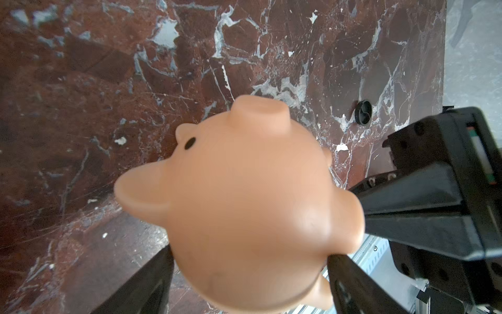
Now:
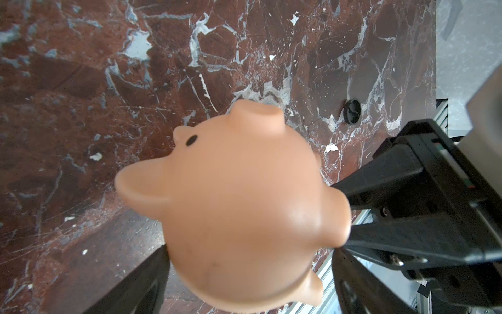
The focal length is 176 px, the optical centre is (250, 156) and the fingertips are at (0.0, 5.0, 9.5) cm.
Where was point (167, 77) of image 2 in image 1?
[192, 66]
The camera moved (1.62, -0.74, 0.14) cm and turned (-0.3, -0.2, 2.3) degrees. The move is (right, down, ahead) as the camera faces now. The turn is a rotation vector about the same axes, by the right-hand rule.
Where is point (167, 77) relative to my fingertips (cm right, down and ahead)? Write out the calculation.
Match in image 1: (192, 66)
Lens distortion: small
Without the rotation = (192, 66) rotated by (0.3, 0.2, -2.3) degrees = (189, 67)
Parallax in x = 189 − 167 = 22 px
Pixels from centre = 189 − 250 = -61 px
Depth = (focal length × move right − pixels from centre × move ahead) ÷ parallax = (176 × 1.62 − (-61) × 0.14) ÷ 22 = (285.12 − (-8.54)) ÷ 22 = 293.66 ÷ 22 = 13.3 cm
Right of the camera ≈ -6.3 cm
Down from the camera ≈ -5.6 cm
From the fingertips = (right, down, depth) − fingertips = (-6.3, -5.6, 13.3) − (0.0, 5.0, 9.5) = (-6.3, -10.6, 3.8) cm
If I closed now, would that point be between the fingertips? no
